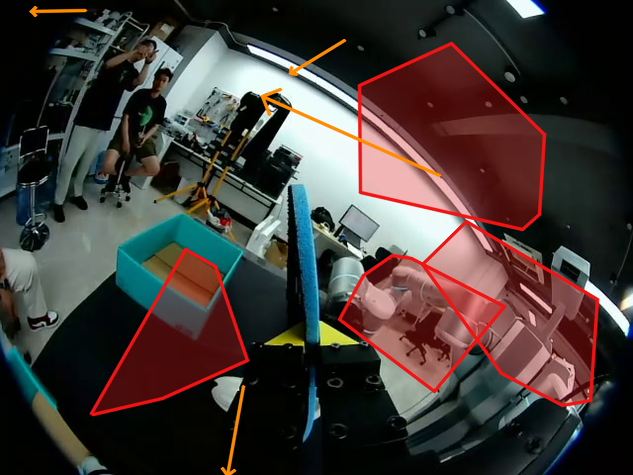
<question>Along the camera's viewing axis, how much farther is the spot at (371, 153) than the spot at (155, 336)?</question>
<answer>9 feet</answer>
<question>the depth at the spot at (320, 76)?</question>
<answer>7 feet</answer>
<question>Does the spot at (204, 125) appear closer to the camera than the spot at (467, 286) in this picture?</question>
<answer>no</answer>
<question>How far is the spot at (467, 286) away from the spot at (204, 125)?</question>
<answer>12 feet</answer>
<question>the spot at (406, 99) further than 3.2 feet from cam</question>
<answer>yes</answer>
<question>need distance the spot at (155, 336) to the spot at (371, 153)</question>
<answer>11 feet</answer>
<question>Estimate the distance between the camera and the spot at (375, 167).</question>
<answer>10 feet</answer>
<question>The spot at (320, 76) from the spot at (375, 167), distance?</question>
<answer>5 feet</answer>
